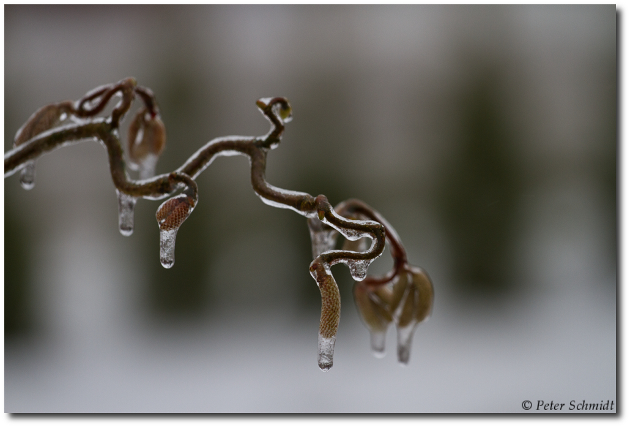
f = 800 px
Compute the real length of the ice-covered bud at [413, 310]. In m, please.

0.024 m

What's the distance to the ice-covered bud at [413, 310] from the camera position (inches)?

7.9 in

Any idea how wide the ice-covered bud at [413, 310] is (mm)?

8 mm

